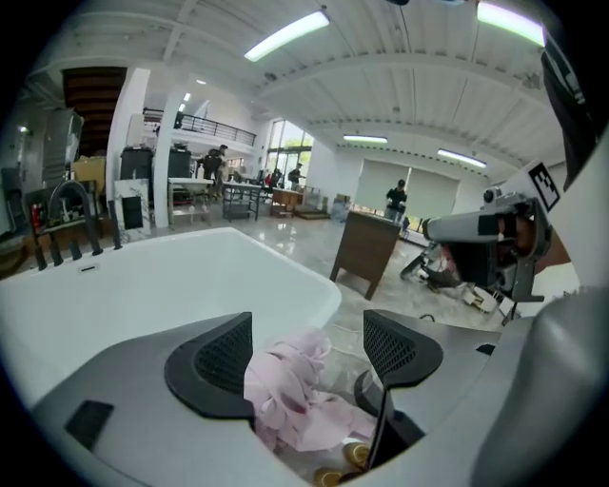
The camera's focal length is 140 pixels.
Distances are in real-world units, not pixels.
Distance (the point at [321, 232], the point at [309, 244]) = 1.00 m
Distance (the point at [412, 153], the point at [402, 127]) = 1.97 m
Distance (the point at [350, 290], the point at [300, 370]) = 1.34 m
